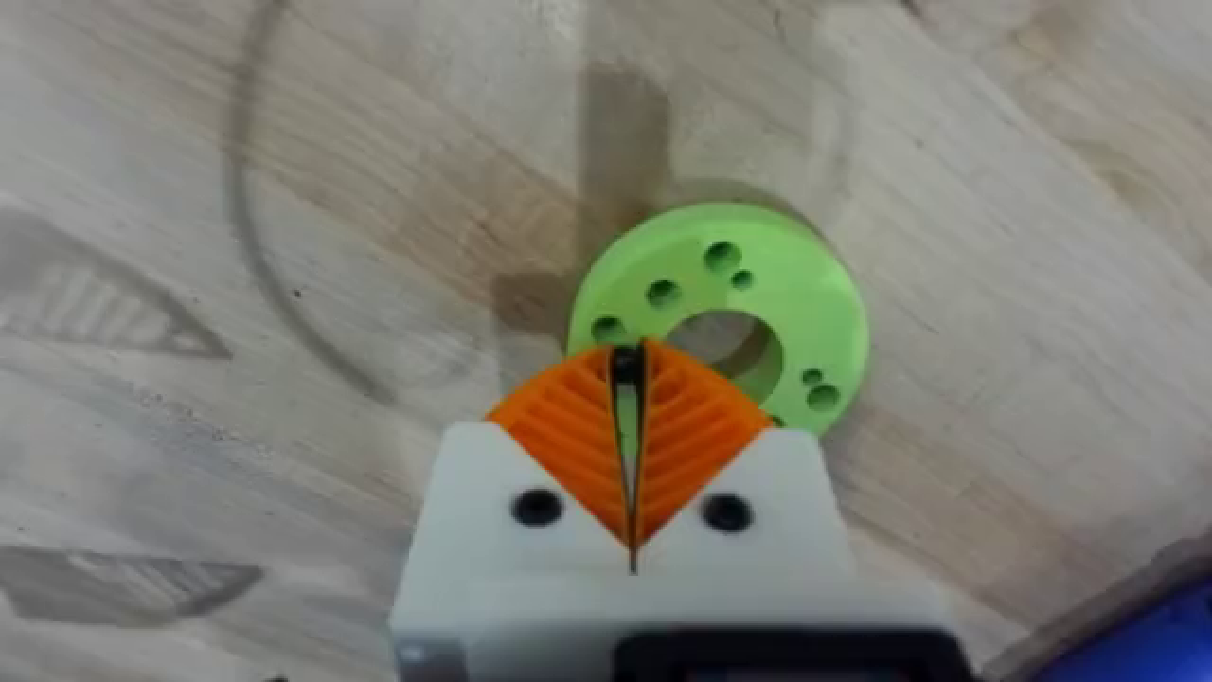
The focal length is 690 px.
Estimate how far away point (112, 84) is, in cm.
18.2
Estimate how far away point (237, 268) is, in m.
0.208
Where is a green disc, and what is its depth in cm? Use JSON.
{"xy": [722, 256], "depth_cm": 19.3}
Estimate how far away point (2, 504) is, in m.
0.251
